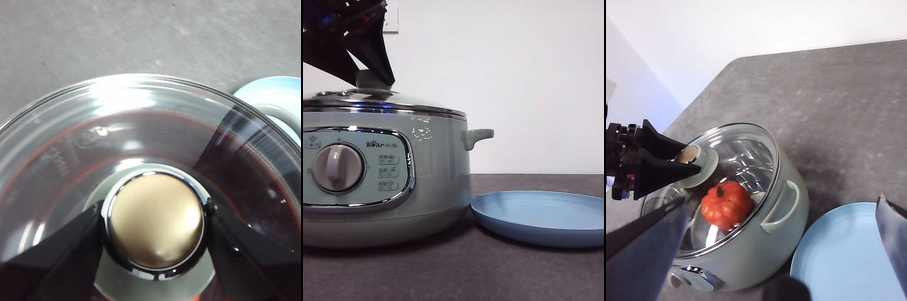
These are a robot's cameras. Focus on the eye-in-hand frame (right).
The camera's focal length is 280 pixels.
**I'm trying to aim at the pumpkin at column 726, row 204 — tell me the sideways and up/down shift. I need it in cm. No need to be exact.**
Left 8 cm; down 16 cm.

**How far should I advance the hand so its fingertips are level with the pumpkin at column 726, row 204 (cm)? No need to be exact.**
Approximately 26 cm.

